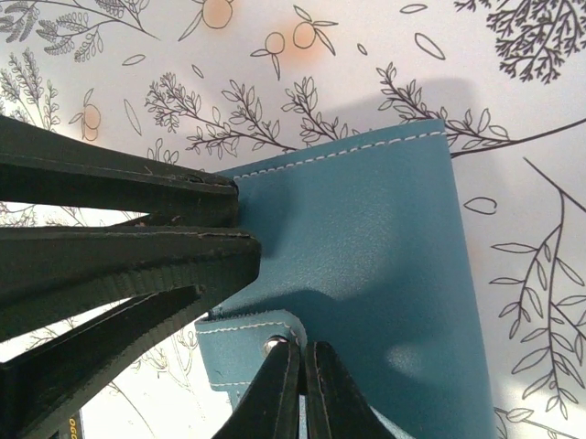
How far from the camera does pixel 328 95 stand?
4.09 inches

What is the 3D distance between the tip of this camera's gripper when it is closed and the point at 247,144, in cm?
6.4

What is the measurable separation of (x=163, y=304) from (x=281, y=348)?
0.094 feet

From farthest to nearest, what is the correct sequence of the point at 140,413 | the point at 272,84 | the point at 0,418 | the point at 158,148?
the point at 140,413 > the point at 158,148 > the point at 272,84 > the point at 0,418

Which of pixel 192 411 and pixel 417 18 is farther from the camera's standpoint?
pixel 192 411

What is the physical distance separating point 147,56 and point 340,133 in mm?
73

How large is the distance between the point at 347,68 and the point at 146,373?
0.136 m

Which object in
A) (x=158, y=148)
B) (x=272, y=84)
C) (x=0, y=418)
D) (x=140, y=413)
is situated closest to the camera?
(x=0, y=418)

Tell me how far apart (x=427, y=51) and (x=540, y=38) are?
0.023 m

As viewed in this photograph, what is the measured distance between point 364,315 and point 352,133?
4.6cm

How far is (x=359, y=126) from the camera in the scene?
0.333 feet

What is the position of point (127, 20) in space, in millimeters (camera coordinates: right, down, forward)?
(-55, -67, 132)

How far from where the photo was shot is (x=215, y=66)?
119mm

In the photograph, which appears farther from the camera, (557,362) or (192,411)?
(192,411)

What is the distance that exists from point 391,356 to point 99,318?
67mm

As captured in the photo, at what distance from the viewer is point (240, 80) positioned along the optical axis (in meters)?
0.116

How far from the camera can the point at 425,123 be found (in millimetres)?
82

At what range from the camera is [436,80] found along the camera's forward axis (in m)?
0.091

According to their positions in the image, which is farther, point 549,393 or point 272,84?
point 272,84

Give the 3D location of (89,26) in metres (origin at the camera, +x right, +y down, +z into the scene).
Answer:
(-0.073, -0.069, 0.141)

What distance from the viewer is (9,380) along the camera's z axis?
0.278 feet

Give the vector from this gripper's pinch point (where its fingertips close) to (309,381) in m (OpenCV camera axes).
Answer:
(-0.001, -0.004, -0.020)

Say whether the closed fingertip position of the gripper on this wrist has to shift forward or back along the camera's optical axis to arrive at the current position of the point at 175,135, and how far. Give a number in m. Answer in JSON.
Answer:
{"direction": "forward", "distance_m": 0.036}

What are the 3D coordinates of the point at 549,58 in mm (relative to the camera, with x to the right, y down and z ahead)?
(54, -33, 80)

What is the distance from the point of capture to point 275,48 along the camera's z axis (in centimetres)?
10.9

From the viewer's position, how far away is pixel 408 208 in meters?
0.083

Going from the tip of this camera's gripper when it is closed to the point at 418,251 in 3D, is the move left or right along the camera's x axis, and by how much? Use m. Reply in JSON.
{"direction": "right", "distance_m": 0.023}
